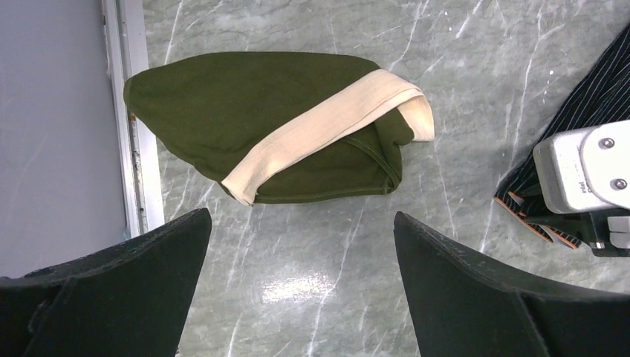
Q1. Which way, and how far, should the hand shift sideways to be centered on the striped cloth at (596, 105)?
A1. Right: 28.7 cm

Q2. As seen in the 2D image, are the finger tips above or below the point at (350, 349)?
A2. Above

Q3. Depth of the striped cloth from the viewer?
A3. About 31.8 cm

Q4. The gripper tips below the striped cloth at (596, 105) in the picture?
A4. Yes

